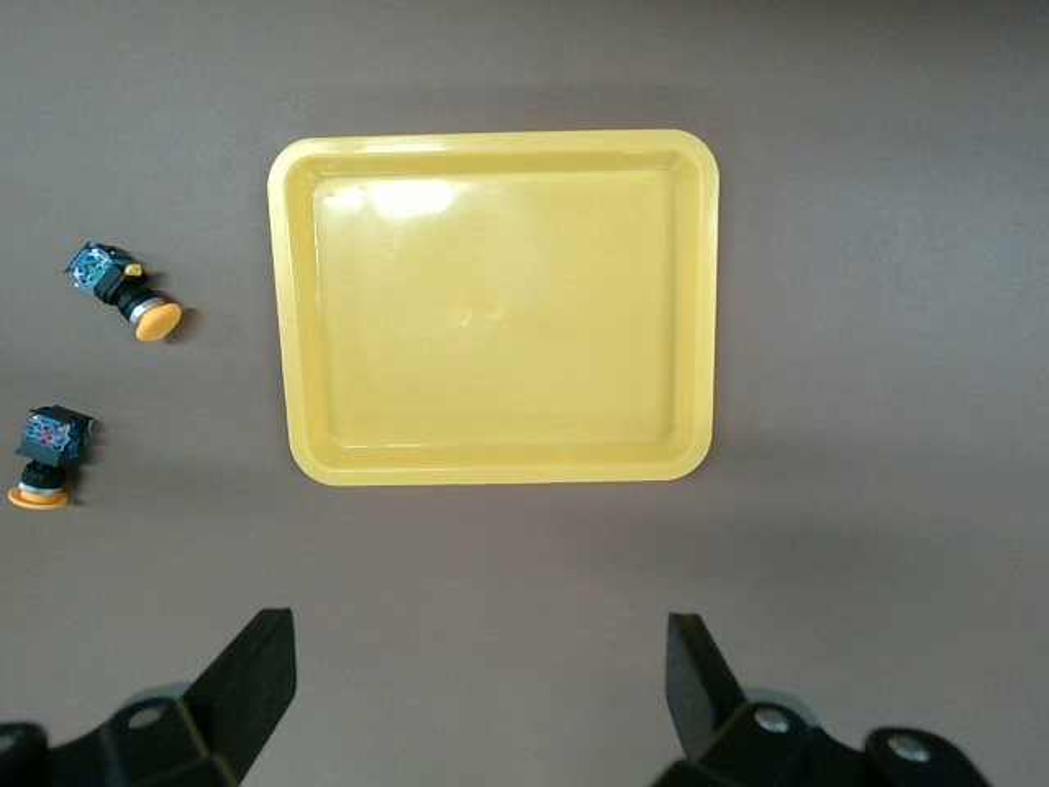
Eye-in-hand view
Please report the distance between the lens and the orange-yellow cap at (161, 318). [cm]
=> 49.0 cm
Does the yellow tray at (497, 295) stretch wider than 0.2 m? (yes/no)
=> yes
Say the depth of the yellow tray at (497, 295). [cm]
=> 50.7 cm
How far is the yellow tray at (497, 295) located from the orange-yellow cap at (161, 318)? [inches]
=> 10.3 in
